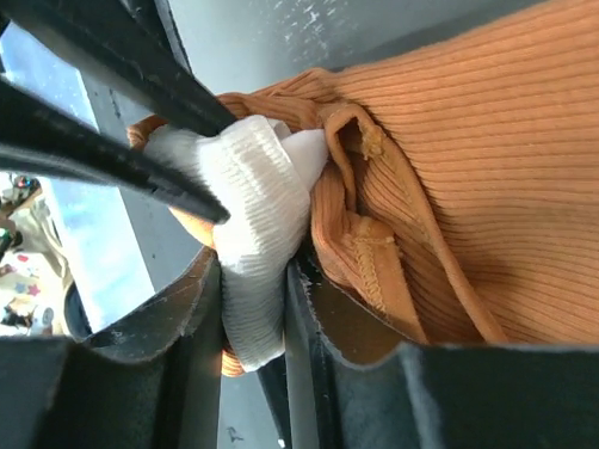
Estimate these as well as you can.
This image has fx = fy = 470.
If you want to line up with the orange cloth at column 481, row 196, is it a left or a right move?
right

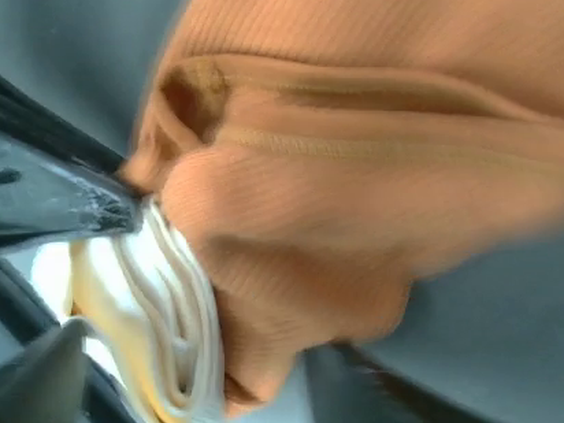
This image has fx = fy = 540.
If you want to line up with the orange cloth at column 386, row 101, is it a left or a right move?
right

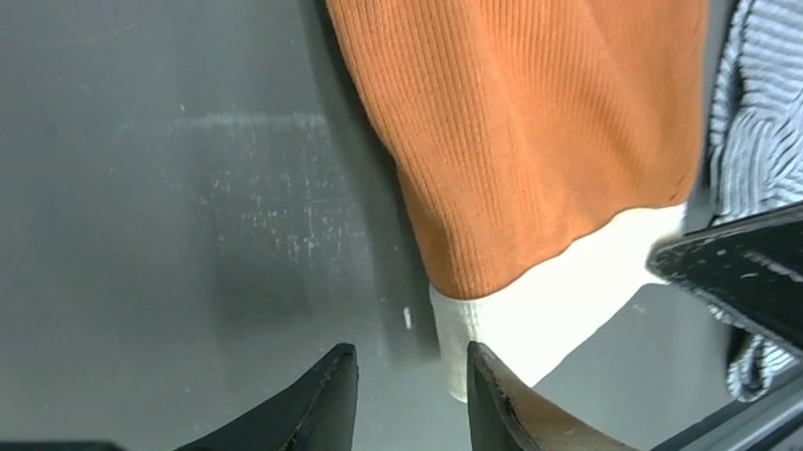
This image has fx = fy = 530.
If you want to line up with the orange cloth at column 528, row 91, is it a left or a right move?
right

